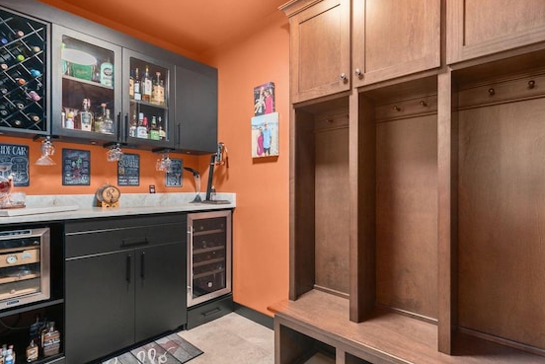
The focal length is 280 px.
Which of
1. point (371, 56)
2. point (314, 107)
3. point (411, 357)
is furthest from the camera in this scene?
point (314, 107)

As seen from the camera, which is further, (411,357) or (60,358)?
(60,358)

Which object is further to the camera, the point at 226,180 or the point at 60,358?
the point at 226,180

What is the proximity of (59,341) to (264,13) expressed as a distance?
9.59ft

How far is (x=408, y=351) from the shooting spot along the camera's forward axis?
1379mm

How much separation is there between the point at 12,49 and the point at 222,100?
1.68 metres

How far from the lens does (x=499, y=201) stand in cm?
149

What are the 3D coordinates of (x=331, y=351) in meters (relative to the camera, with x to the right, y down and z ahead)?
(0.43, 1.26, 2.12)

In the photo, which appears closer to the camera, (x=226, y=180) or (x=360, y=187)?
(x=360, y=187)

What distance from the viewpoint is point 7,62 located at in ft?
6.12

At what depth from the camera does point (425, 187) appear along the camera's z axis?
68.2 inches

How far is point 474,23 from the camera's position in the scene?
1.30m

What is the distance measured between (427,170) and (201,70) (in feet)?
7.59

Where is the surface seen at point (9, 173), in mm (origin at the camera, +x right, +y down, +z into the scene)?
(-1971, -67, 2058)

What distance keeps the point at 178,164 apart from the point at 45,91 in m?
1.37

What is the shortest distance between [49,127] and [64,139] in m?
0.22

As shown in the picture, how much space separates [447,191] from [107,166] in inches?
105

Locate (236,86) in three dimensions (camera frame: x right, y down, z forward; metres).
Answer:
(-0.37, -0.97, 2.86)

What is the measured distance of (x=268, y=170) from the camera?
2576mm

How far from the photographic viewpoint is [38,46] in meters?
1.97

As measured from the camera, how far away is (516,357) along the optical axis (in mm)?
1349

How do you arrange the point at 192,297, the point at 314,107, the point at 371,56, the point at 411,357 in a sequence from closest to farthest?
the point at 411,357 → the point at 371,56 → the point at 314,107 → the point at 192,297

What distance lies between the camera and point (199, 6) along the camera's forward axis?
2.39 m
